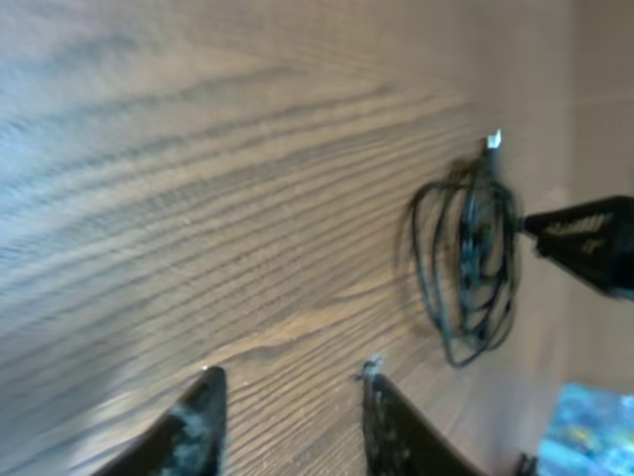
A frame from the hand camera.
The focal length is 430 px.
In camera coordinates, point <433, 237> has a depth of 13.7 inches.
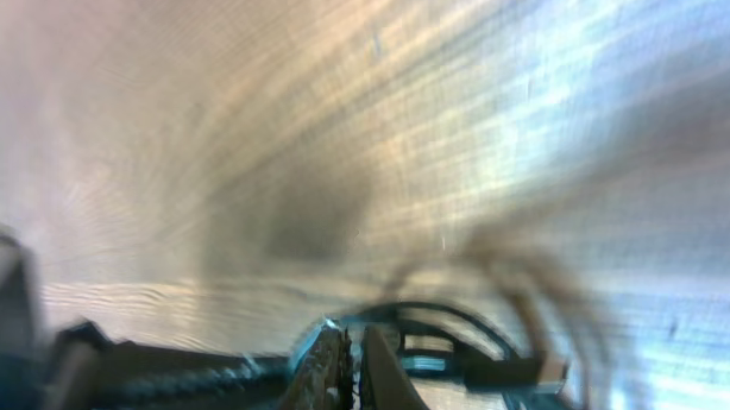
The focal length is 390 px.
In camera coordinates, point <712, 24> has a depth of 4.0 inches.
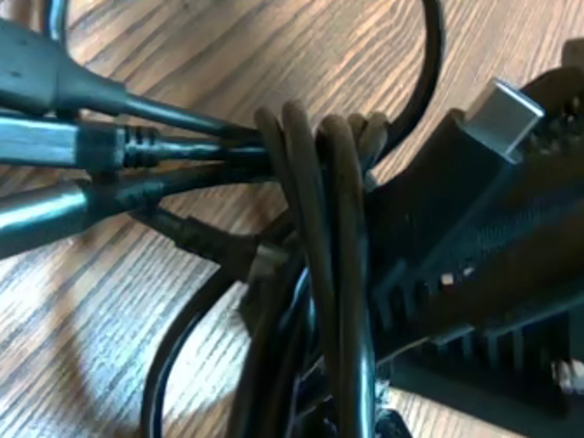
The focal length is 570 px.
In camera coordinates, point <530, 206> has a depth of 3.4 inches.
